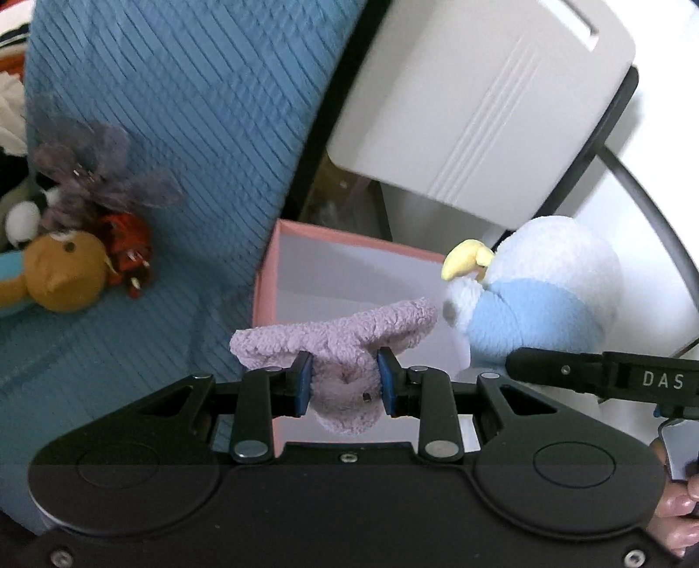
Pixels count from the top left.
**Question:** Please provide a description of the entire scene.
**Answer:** In the foreground, a black gripper with blue pads grasps a lilac plush toy above a pale container with a pink rim. To the right, a white and light blue plush toy is beside another black device marked "DAS", with part of a hand visible below it. Several other toys rest on a blue quilted surface to the left, and a white panel on a dark frame stands behind the container.

**Question:** Estimate how far from the lens the purple fuzzy toy at pixel (x=96, y=175) is. (Unit: cm)
**Answer:** 29.2 centimeters

**Question:** Which is the more distant of the blue quilted cushion at pixel (x=175, y=96) and the red toy at pixel (x=127, y=249)?
**Answer:** the red toy

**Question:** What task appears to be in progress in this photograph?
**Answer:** Placing plush toys into a box

**Question:** Which of the small lilac plush toy at pixel (x=341, y=345) or the white panel at pixel (x=481, y=101) is the shorter distance from the camera?
**Answer:** the small lilac plush toy

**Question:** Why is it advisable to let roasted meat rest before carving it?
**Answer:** Resting helps the meat retain its juices when it is carved.

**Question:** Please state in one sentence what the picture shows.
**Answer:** A black gripper holds a fuzzy lilac plush toy over an open, pink-edged container beside a blue quilted surface.

**Question:** What depth would a depth sensor at the camera report for the spot at (x=162, y=355) in cm?
**Answer:** 32.3 centimeters

